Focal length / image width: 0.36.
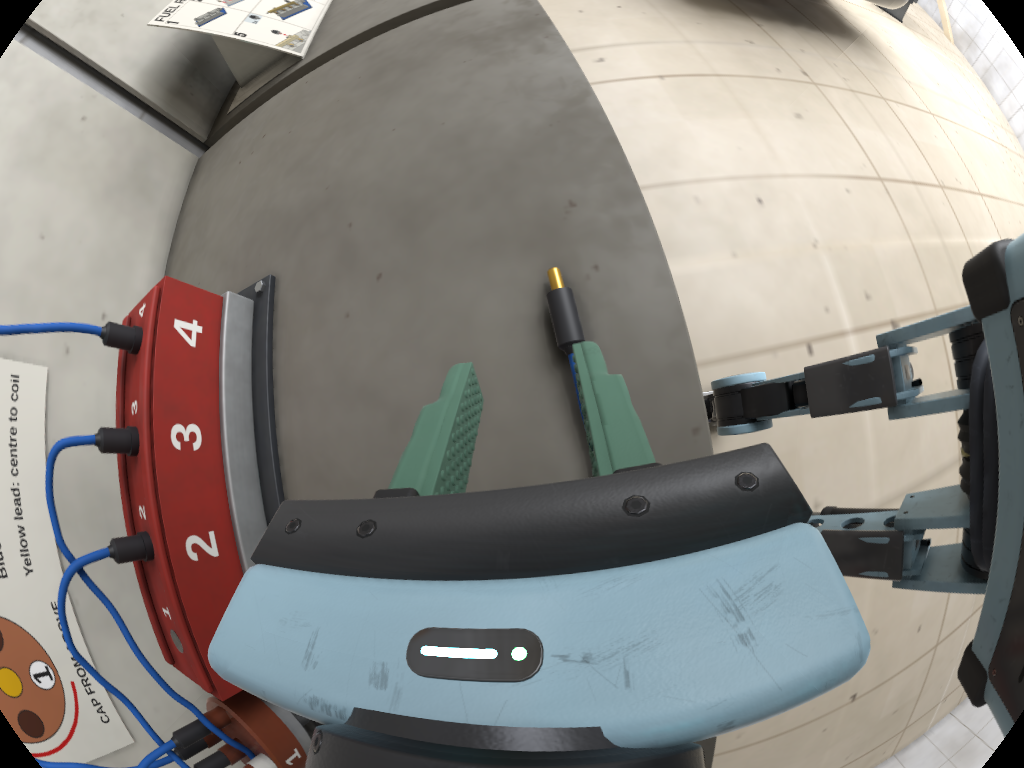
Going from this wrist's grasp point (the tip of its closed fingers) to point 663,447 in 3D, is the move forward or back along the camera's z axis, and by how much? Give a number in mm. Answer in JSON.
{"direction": "forward", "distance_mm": 42}

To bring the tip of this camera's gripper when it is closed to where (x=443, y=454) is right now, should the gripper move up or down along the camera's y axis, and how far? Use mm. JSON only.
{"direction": "down", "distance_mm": 25}

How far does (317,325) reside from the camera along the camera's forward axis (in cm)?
25.9

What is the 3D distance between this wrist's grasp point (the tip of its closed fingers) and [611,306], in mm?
89

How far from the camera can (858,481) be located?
0.759 m

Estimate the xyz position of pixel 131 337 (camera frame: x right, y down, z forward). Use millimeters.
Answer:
(-292, -36, 170)

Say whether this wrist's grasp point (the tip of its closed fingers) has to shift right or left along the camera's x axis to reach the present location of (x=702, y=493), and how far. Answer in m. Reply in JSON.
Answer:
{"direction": "right", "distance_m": 0.026}

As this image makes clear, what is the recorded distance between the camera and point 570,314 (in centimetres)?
20.0

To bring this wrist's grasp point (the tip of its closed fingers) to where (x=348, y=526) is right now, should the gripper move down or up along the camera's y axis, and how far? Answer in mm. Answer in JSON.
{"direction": "down", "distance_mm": 33}

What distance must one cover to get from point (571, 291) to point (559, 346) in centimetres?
3.3

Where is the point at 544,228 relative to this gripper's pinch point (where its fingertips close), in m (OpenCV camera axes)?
(0.016, -0.098, 0.073)

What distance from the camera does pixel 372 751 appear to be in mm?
23

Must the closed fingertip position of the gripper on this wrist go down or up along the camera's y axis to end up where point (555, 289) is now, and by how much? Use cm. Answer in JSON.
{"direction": "up", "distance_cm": 4.9}

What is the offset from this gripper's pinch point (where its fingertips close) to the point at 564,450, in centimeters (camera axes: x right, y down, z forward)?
(2.4, 4.3, 5.4)

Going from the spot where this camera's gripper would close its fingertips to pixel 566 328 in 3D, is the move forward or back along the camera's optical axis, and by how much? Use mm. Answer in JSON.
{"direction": "forward", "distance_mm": 46}

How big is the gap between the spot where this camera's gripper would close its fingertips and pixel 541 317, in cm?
7.7

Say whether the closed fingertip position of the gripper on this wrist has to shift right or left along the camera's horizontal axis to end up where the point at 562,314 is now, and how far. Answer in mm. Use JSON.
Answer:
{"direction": "right", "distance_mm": 22}

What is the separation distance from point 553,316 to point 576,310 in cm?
1.4

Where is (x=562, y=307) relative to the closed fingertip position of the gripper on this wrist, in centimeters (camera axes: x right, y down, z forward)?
(2.2, -3.8, 4.8)

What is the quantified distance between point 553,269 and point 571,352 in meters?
0.052
